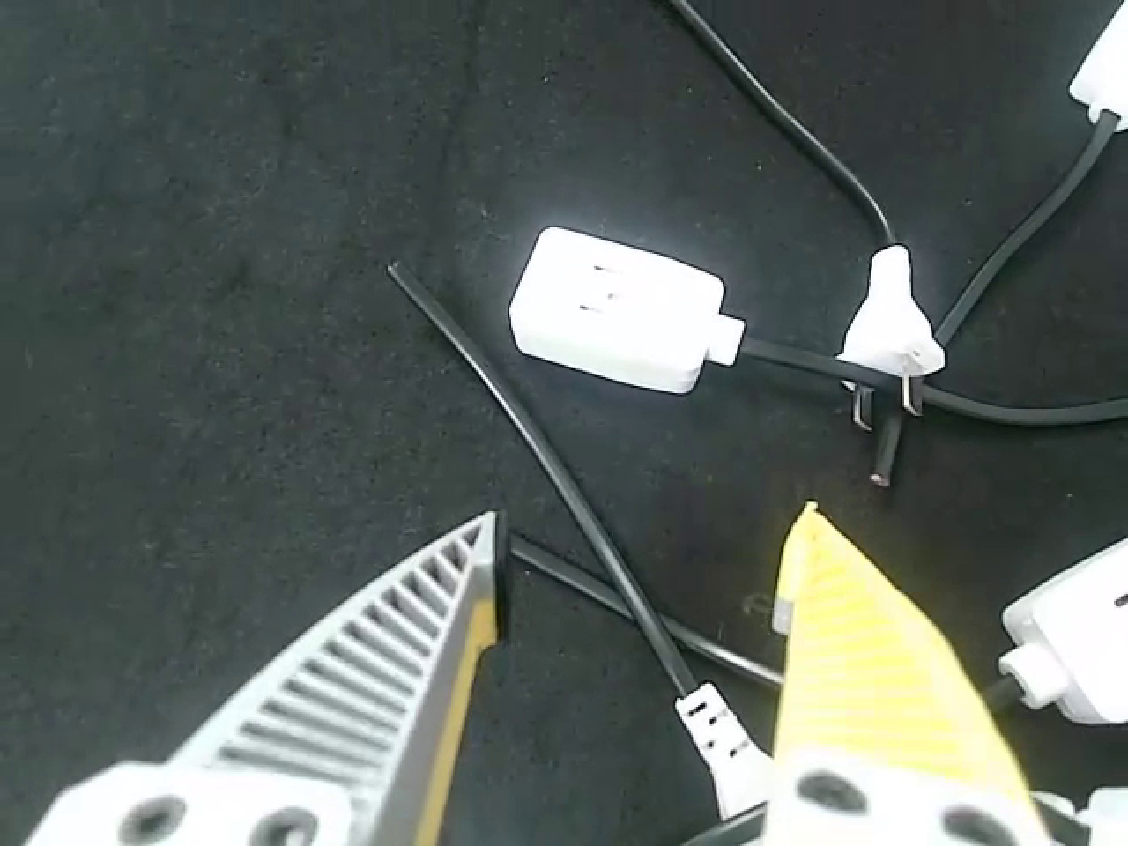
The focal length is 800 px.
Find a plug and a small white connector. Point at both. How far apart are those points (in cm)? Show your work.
Plug: at (628, 316), depth: about 19.6 cm
Small white connector: at (737, 762), depth: about 16.6 cm
Offset across the image: about 9.8 cm
Depth offset = 19.6 - 16.6 = 3.0 cm
Total distance = sqrt(offset across the image^2 + depth offset^2) = sqrt(9.8^2 + 3.0^2) = 10.2 cm
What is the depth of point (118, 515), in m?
0.21
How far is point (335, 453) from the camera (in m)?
0.21
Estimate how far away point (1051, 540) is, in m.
0.19
